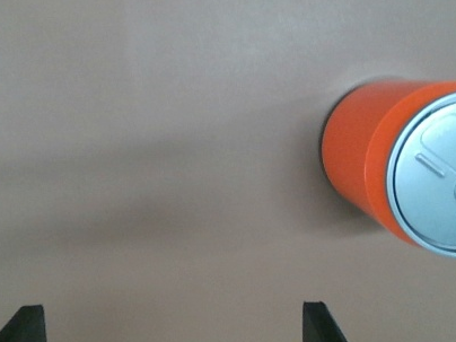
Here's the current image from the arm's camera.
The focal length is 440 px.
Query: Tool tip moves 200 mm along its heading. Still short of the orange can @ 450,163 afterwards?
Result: yes
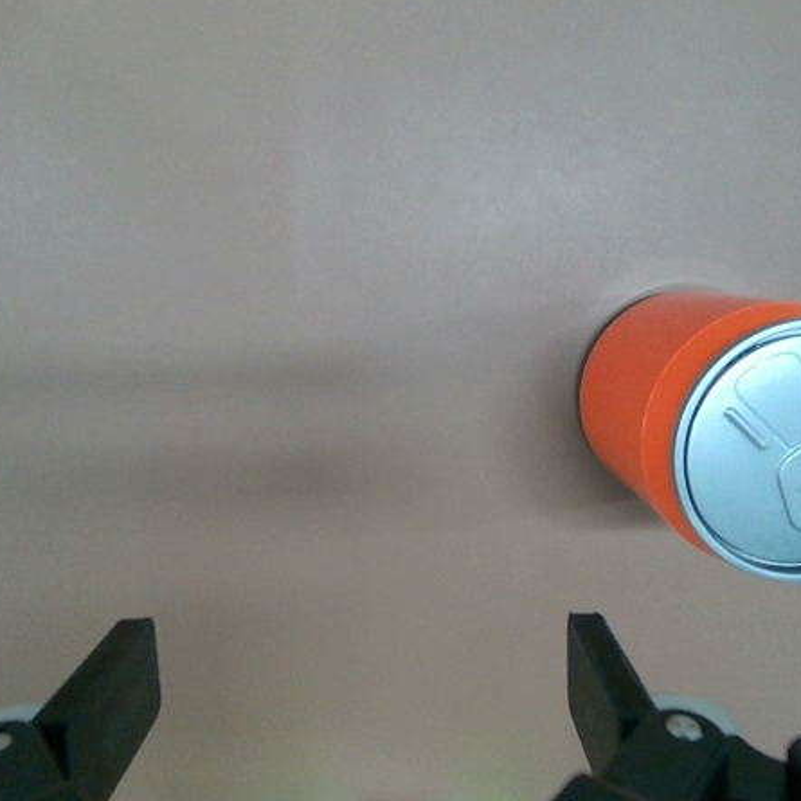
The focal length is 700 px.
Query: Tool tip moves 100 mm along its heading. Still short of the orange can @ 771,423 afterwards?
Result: yes
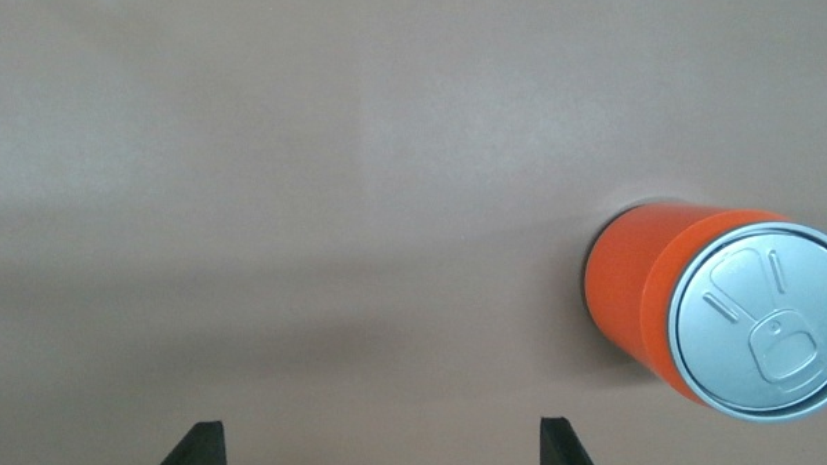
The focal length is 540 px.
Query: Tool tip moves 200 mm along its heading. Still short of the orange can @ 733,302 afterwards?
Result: yes
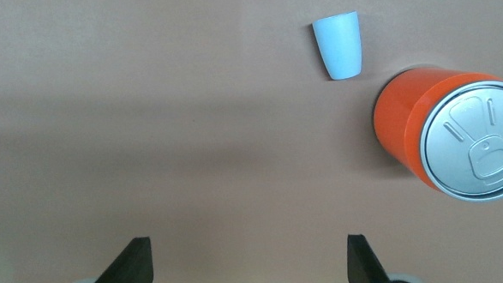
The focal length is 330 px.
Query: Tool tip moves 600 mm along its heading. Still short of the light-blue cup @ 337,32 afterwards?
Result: no
